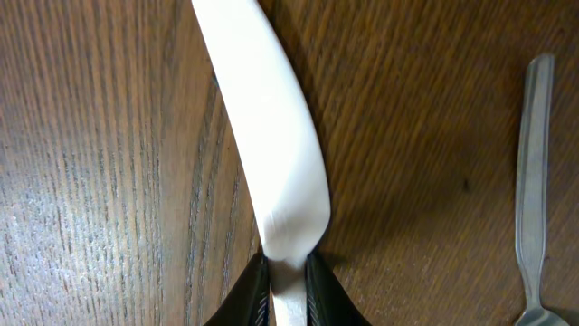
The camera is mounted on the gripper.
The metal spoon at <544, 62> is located 4 inches from the end effector's fingertips.
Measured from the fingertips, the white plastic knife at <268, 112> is 2 inches away.
